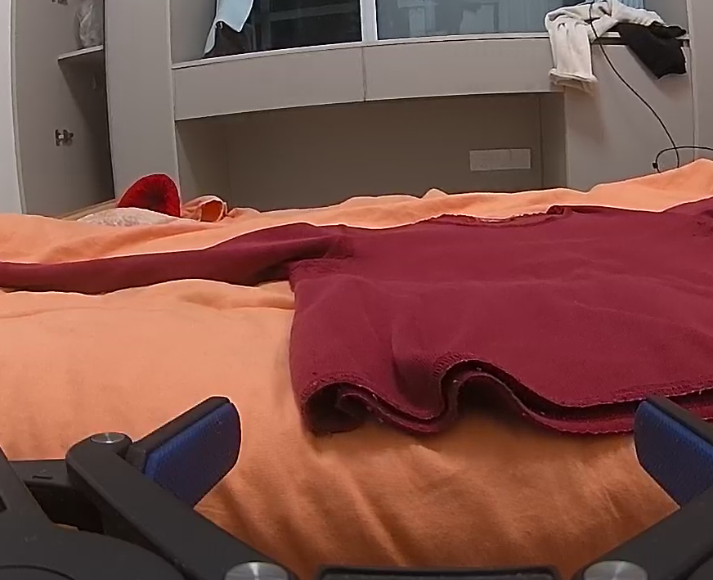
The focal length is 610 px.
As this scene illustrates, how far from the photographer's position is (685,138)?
72.93 inches

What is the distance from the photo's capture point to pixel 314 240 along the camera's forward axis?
1.991 feet

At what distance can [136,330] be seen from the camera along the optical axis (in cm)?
33.8

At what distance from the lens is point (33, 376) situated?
27.3 centimetres

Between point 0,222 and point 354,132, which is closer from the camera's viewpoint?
point 0,222

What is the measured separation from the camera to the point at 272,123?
101.47 inches

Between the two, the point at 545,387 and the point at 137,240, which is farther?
the point at 137,240

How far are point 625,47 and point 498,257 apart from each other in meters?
1.70

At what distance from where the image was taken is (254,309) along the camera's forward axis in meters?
0.40

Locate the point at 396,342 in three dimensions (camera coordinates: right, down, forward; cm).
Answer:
(1.9, 2.5, 29.3)

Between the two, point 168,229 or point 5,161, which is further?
point 5,161

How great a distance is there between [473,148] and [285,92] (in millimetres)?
884

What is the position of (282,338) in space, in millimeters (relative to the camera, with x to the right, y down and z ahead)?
(-39, 25, 314)

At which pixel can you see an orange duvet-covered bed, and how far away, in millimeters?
(22, 370), 278 millimeters

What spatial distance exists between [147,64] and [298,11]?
0.93 meters

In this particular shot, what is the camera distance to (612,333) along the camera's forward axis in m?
0.29

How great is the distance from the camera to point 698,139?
1.84 meters

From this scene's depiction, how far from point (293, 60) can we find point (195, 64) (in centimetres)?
37.7
